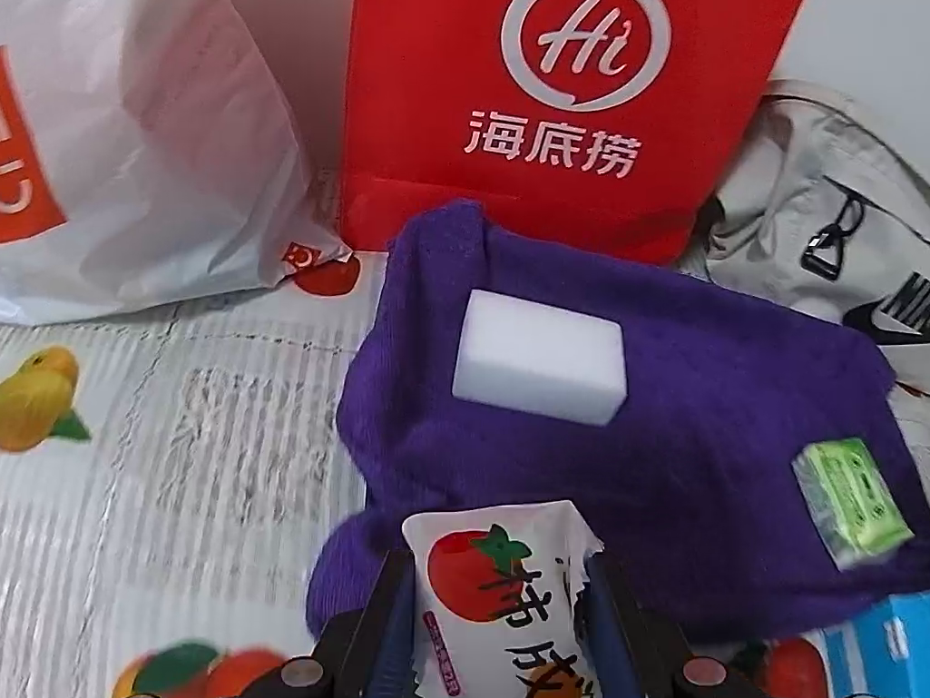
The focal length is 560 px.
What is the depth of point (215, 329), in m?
0.263
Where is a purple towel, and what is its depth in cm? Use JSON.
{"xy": [689, 489], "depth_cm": 27.2}
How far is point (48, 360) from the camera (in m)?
0.222
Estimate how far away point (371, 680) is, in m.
0.078
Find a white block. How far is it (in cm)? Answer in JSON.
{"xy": [533, 358], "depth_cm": 25.7}
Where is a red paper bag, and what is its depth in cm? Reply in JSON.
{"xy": [578, 1], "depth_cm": 20.4}
